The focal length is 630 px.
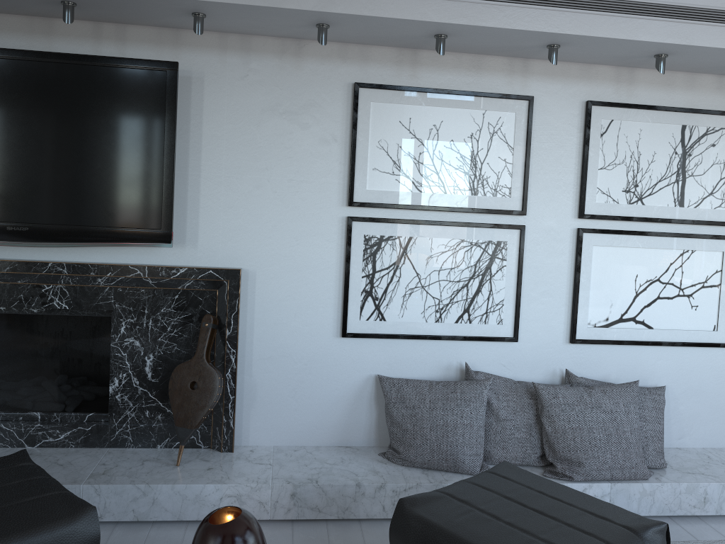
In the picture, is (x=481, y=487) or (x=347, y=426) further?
(x=347, y=426)

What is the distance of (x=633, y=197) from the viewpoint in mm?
2830

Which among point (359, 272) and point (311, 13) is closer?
point (311, 13)

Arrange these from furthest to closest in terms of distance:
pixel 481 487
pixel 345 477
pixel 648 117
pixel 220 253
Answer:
pixel 648 117 → pixel 220 253 → pixel 345 477 → pixel 481 487

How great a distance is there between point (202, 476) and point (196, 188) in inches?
44.8

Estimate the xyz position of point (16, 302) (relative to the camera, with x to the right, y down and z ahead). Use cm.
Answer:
(-139, 22, 252)

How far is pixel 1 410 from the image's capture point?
8.45 feet

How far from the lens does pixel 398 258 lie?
8.92 ft

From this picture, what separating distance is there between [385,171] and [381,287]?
19.8 inches

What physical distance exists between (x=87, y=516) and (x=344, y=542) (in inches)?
37.7

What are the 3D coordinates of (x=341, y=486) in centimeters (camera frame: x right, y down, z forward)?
(-8, 90, 236)

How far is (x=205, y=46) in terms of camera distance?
258cm

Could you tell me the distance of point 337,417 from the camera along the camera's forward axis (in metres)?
2.74

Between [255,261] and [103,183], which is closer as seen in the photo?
[103,183]

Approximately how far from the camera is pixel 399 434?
2.59m

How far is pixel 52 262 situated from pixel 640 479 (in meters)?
2.51

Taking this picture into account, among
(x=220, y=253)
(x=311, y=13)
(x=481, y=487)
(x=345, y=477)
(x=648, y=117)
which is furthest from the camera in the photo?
(x=648, y=117)

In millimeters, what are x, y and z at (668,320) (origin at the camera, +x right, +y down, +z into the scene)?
(1409, 339, 2886)

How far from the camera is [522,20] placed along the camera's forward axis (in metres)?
2.34

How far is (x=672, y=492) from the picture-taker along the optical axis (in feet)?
8.30

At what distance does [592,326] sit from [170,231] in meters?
1.88

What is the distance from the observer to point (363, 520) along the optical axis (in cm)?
240

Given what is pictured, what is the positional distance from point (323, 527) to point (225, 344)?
804mm
